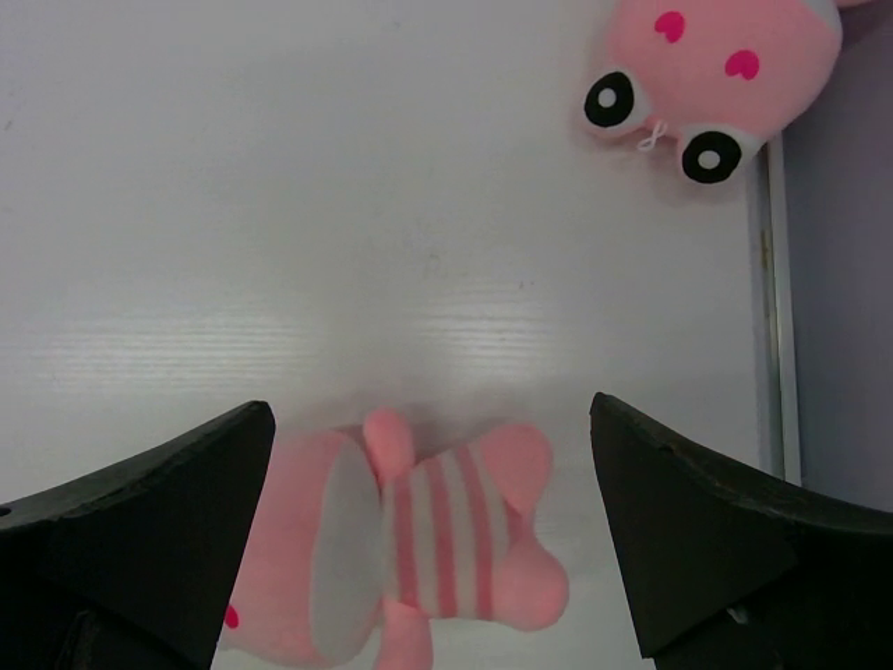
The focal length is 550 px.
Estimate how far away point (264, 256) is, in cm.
32.9
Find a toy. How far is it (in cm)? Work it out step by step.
Position in the image: (715, 76)
Edge pixels: (589, 92), (818, 92)
Apparent size = 818 − 589 = 229 px
True size ≈ 11.6 cm
Depth = focal length × true size ÷ apparent size = 550 × 11.6 ÷ 229 = 27.9 cm
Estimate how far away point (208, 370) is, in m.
0.324
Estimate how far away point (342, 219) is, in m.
0.333
